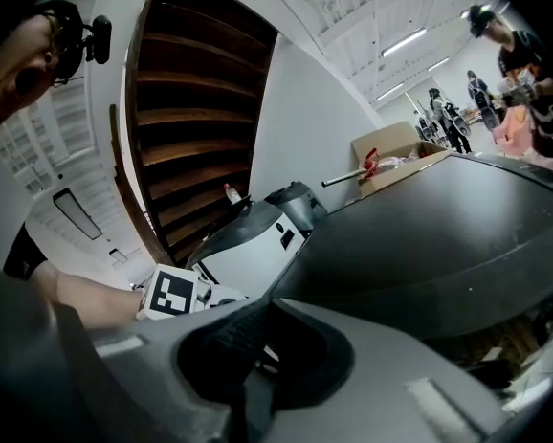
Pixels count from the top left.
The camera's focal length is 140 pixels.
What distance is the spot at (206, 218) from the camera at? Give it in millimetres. approx. 1686mm
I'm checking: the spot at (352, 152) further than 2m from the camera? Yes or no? no
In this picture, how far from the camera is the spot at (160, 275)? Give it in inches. approx. 5.3in
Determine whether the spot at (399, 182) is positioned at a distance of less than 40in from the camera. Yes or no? yes
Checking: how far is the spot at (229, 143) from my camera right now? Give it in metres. approx. 1.414m
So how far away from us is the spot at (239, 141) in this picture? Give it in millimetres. approx. 1545mm
